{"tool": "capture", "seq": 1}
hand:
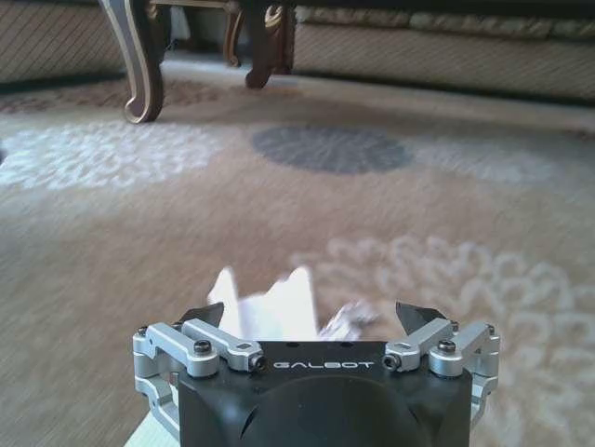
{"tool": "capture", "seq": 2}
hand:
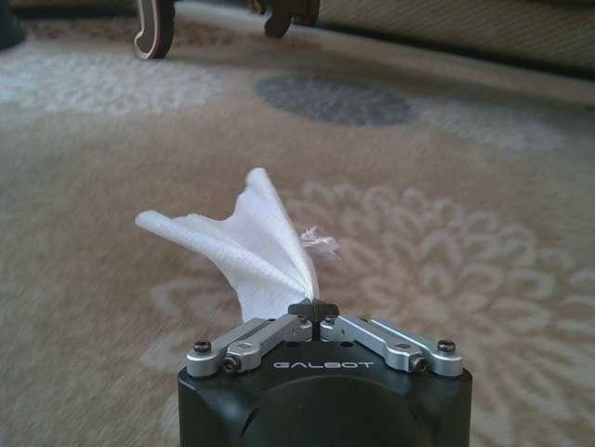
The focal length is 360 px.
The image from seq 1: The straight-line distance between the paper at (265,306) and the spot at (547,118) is 1425 mm.
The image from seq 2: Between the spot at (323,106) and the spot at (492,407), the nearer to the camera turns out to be the spot at (492,407).
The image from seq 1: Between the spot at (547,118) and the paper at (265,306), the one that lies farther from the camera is the spot at (547,118).
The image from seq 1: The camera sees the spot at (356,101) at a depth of 1373 mm.
